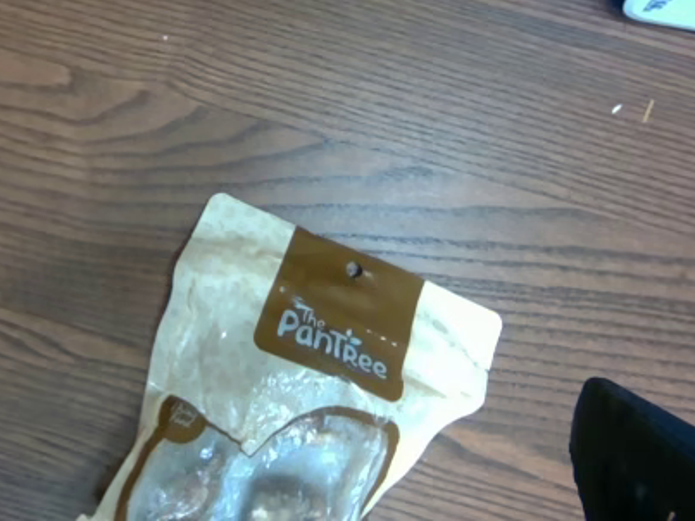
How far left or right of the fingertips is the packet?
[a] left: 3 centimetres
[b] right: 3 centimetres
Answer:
[b]
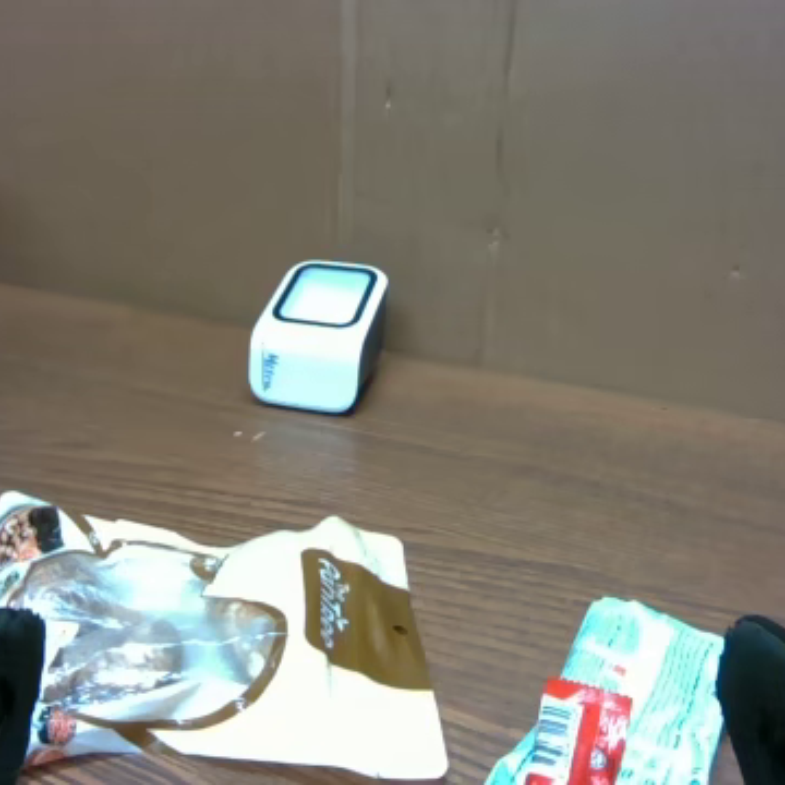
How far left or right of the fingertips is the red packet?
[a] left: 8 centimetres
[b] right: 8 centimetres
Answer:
[b]
